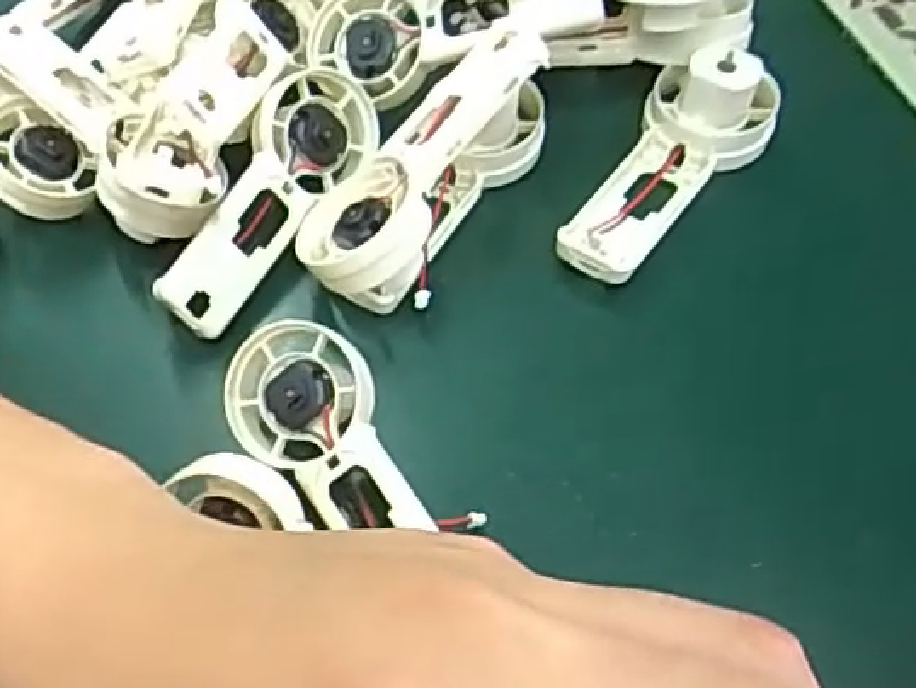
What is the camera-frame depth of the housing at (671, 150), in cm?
30.8
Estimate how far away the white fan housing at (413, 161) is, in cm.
29.9
